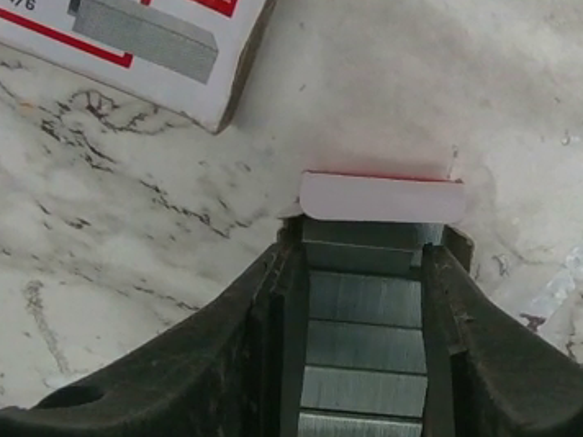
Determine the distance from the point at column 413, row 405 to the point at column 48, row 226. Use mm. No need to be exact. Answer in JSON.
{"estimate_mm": 93}

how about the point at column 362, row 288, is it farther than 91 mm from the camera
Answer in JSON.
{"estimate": true}

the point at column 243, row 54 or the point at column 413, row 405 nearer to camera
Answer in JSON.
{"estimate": "point at column 243, row 54"}

